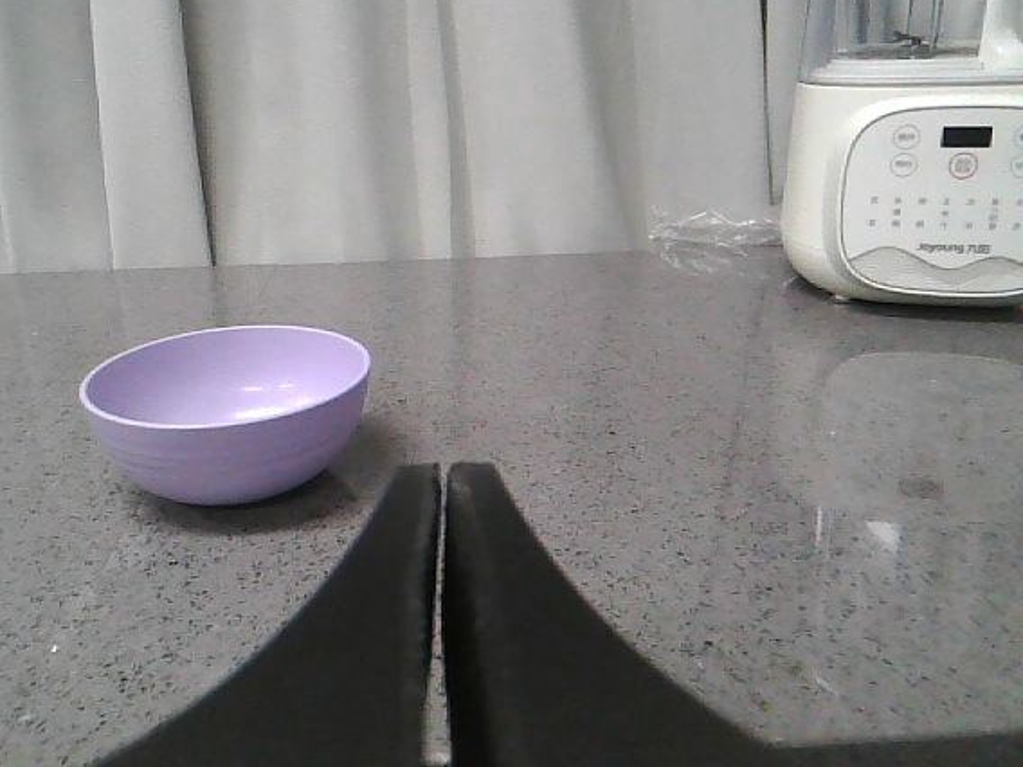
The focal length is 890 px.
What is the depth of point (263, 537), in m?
0.386
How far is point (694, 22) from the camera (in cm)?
84.6
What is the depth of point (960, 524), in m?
0.383
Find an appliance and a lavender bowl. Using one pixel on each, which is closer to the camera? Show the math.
Appliance: at (905, 171), depth: about 61.6 cm
Lavender bowl: at (249, 442), depth: about 36.6 cm
Depths: 36.6 < 61.6
Closer to the camera: lavender bowl
